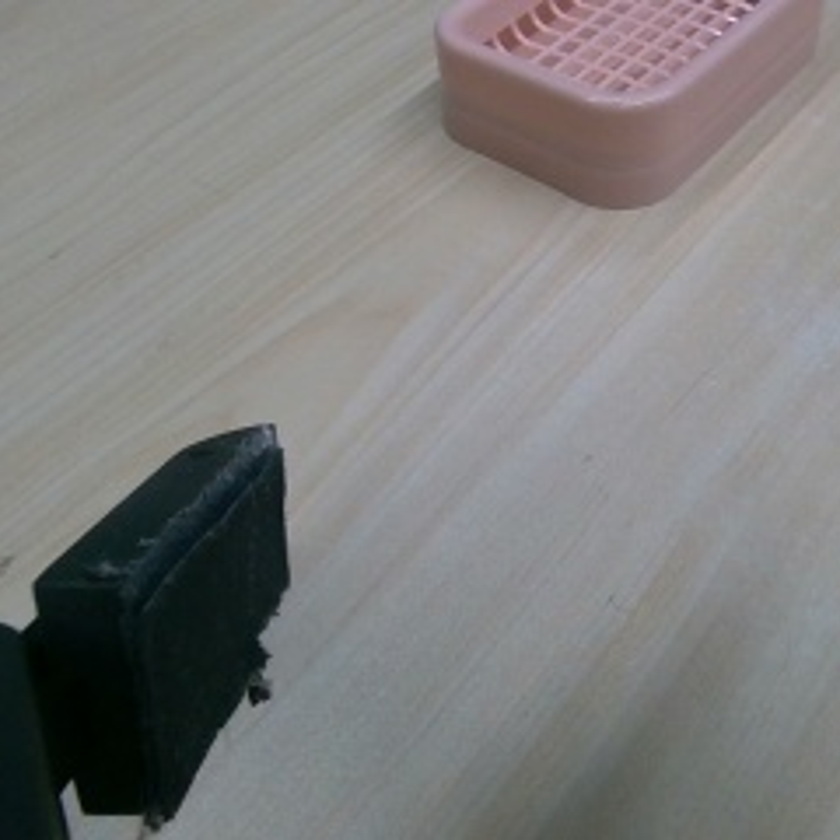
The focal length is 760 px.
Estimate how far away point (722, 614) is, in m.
0.16
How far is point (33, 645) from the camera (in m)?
0.07
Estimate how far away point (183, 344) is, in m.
0.21
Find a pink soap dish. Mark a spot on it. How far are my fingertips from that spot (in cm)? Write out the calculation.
Where the fingertips would meet: pixel (576, 470), depth ~ 11.4 cm
Pink soap dish: pixel (575, 113), depth ~ 21.0 cm
Ahead = object depth - fingertip depth = 21.0 - 11.4 = 9.6 cm
Right of the fingertips ~ 0.8 cm
Down from the fingertips ~ -9.3 cm
Total distance = sqrt(ahead**2 + right**2 + down**2) = sqrt(9.6**2 + 0.8**2 + (-9.3)**2) = 13.4 cm
